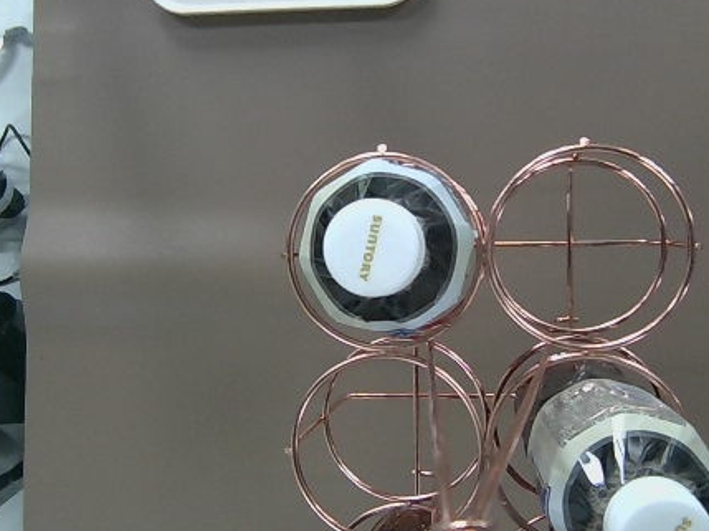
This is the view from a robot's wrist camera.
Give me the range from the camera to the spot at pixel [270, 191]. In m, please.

Approximately 0.606 meters.

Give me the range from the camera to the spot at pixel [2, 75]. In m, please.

Approximately 0.730 meters.

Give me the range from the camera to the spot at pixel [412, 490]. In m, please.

Approximately 0.595 meters.

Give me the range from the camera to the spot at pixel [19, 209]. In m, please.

Approximately 0.725 meters.

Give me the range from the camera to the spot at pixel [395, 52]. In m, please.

Approximately 0.590 meters.

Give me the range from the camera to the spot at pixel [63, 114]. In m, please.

Approximately 0.627 meters.

